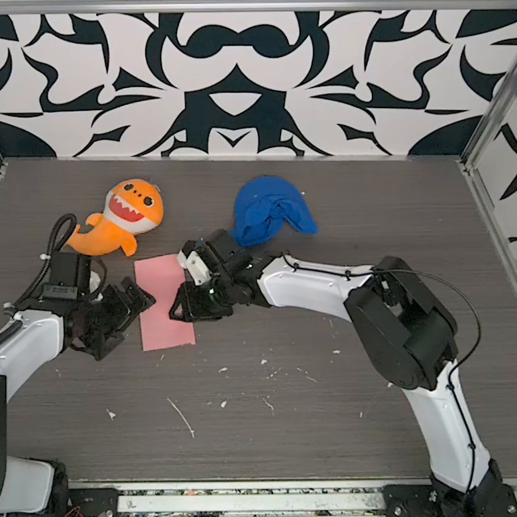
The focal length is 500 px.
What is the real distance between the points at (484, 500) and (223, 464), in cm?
37.0
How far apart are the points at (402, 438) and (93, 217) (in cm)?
71.7
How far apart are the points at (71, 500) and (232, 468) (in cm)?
25.0
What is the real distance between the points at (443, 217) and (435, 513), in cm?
62.6
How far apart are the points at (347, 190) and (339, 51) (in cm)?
33.7
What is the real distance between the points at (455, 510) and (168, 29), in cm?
94.3
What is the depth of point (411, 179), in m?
1.250
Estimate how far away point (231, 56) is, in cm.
107.2
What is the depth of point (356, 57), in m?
1.092
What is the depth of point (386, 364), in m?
0.575
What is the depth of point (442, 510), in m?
0.677
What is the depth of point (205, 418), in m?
0.850
